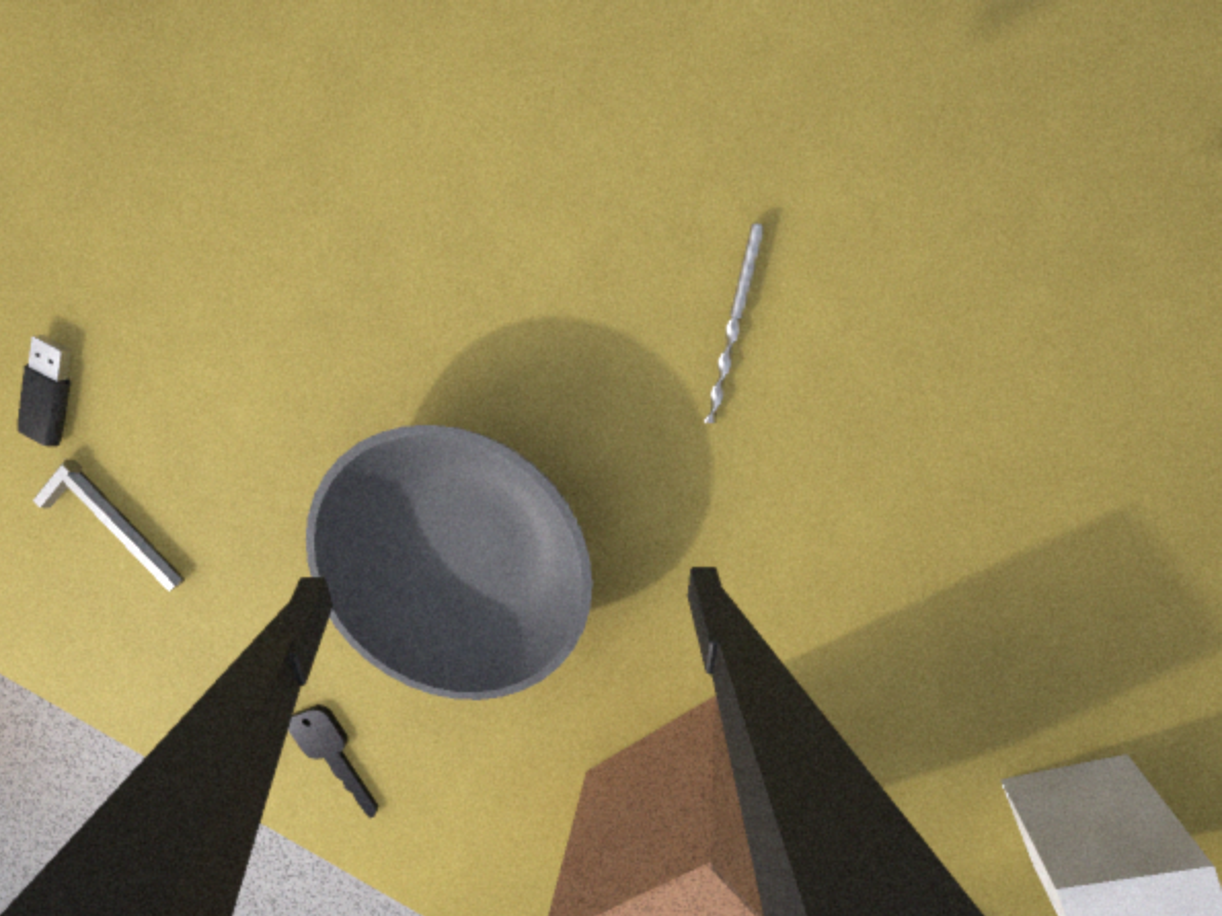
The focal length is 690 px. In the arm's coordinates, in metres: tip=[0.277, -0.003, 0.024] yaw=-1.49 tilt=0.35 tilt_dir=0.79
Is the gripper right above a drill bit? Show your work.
Drill bit: pixel (736, 313)
Where the gripper would land: (585, 465)
Offset right in the picture ≈ 0.043 m
Offset up in the picture ≈ 0.048 m
Picture right, in the arm's axes = (cos(yaw), sin(yaw)) = (cos(-1.49), sin(-1.49)) = (0.081, -0.997)
Picture up, in the arm's axes = (-sin(yaw), cos(yaw)) = (0.997, 0.081)
Move = offset right × picture right + offset up × picture up = 0.043 × (0.081, -0.997) + 0.048 × (0.997, 0.081) = (0.051, -0.039) m
Target = tip + move = (0.277, -0.003) + (0.051, -0.039) = (0.328, -0.042) m
Distance to move = √(0.051² + (-0.039)²) = 0.064 m
Lined up (within 0.02 m)? 0.064 ≥ 0.02, so no
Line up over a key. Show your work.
Key: pixel (329, 746)
Where the gripper would land: (585, 465)
Offset right in the picture ≈ -0.106 m
Offset up in the picture ≈ -0.124 m
Picture right, in the arm's axes = (cos(yaw), sin(yaw)) = (cos(-1.49), sin(-1.49)) = (0.081, -0.997)
Picture up, in the arm's axes = (-sin(yaw), cos(yaw)) = (0.997, 0.081)
Move = offset right × picture right + offset up × picture up = -0.106 × (0.081, -0.997) + (-0.124) × (0.997, 0.081) = (-0.132, 0.096) m
Target = tip + move = (0.277, -0.003) + (-0.132, 0.096) = (0.145, 0.093) m
Distance to move = √((-0.132)² + 0.096²) = 0.163 m
Lined up before the move (within 0.02 m)? 0.163 ≥ 0.02, so no
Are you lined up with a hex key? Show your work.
Hex key: pixel (107, 518)
Where the gripper would land: (585, 465)
Offset right in the picture ≈ -0.184 m
Offset up in the picture ≈ -0.028 m
Picture right, in the arm's axes = (cos(yaw), sin(yaw)) = (cos(-1.49), sin(-1.49)) = (0.081, -0.997)
Picture up, in the arm's axes = (-sin(yaw), cos(yaw)) = (0.997, 0.081)
Move = offset right × picture right + offset up × picture up = -0.184 × (0.081, -0.997) + (-0.028) × (0.997, 0.081) = (-0.043, 0.181) m
Target = tip + move = (0.277, -0.003) + (-0.043, 0.181) = (0.234, 0.178) m
Distance to move = √((-0.043)² + 0.181²) = 0.186 m
Lined up (within 0.02 m)? 0.186 ≥ 0.02, so no
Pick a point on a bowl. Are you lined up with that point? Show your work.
Bowl: pixel (450, 561)
Where the gripper would land: (585, 465)
Offset right in the picture ≈ -0.047 m
Offset up in the picture ≈ -0.036 m
Picture right, in the arm's axes = (cos(yaw), sin(yaw)) = (cos(-1.49), sin(-1.49)) = (0.081, -0.997)
Picture up, in the arm's axes = (-sin(yaw), cos(yaw)) = (0.997, 0.081)
Move = offset right × picture right + offset up × picture up = -0.047 × (0.081, -0.997) + (-0.036) × (0.997, 0.081) = (-0.040, 0.044) m
Target = tip + move = (0.277, -0.003) + (-0.040, 0.044) = (0.237, 0.041) m
Distance to move = √((-0.040)² + 0.044²) = 0.059 m
Lined up (within 0.02 m)? 0.059 ≥ 0.02, so no
